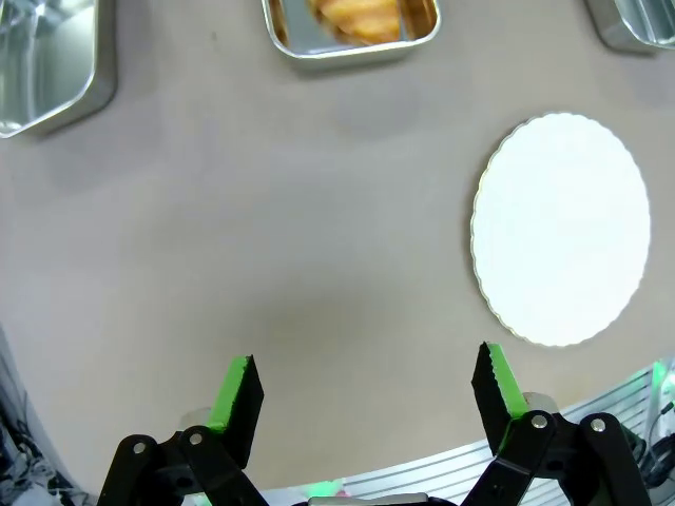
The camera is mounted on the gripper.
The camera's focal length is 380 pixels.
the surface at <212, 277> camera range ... 12 in
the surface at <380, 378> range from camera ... 13 in
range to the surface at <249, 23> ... 11 in
